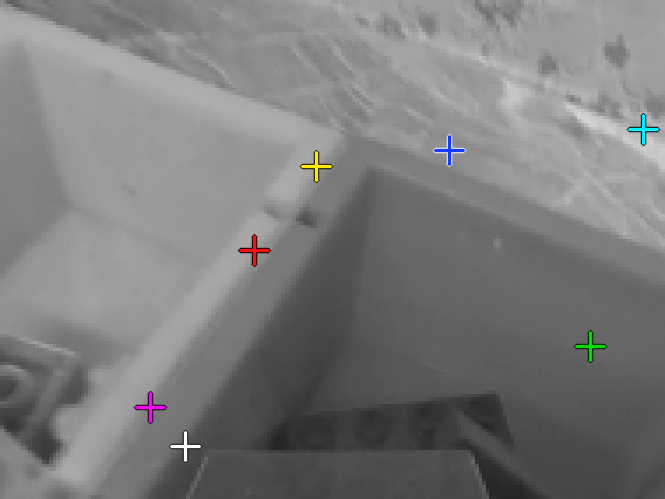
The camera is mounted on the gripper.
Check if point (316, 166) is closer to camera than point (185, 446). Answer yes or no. no
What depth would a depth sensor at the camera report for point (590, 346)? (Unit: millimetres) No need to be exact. 215
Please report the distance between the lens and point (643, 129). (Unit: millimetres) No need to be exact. 353
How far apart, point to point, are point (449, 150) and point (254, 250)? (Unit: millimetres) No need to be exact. 162
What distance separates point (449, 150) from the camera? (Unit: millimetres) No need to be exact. 338
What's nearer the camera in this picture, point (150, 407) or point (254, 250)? point (150, 407)
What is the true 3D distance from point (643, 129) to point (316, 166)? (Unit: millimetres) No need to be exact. 198
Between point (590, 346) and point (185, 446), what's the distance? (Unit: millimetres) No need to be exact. 113
